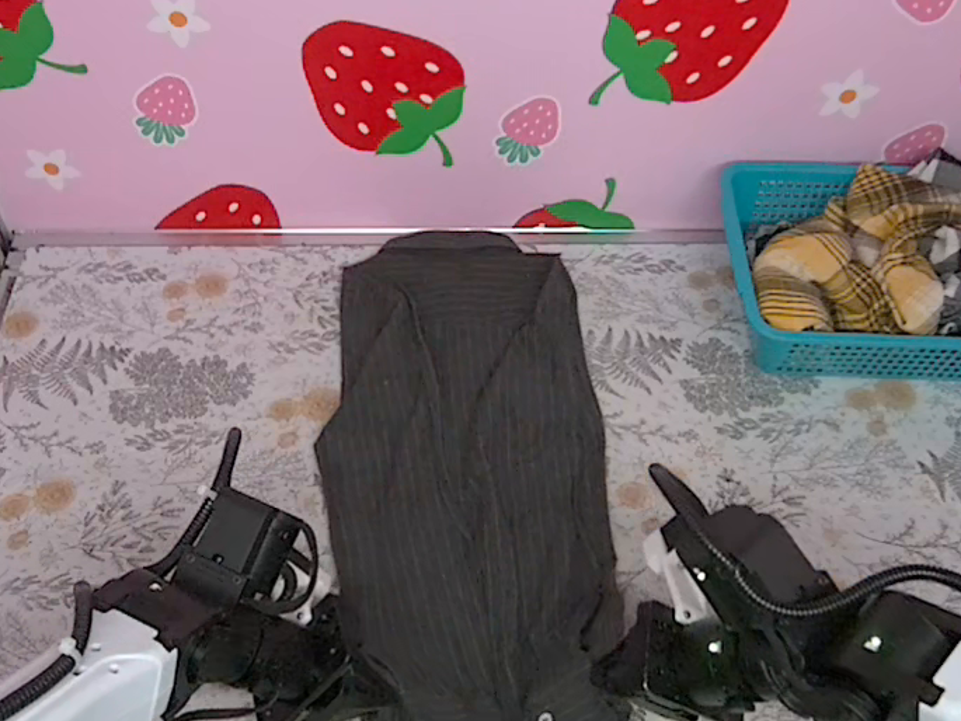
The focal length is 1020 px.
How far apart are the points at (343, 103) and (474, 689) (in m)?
0.63
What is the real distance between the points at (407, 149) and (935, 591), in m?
0.71
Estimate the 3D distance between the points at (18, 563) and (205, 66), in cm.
53.7
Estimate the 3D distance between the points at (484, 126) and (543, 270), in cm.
17.6
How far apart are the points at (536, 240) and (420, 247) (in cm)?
14.5
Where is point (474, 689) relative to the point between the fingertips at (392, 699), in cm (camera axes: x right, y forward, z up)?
6.9, 5.5, -1.1
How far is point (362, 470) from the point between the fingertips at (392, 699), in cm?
25.8
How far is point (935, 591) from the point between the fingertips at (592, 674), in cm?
37.4
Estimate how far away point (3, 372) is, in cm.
110.8
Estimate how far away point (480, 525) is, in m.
0.97
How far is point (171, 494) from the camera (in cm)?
101.6
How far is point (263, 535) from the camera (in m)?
0.70
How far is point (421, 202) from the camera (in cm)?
123.2
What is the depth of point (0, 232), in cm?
124.3
